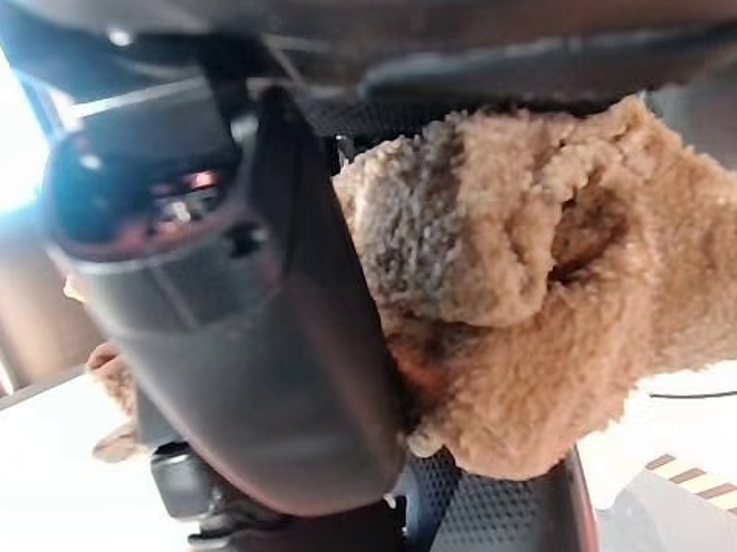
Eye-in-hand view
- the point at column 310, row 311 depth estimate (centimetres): 6.5
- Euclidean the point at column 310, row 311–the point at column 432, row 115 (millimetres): 36
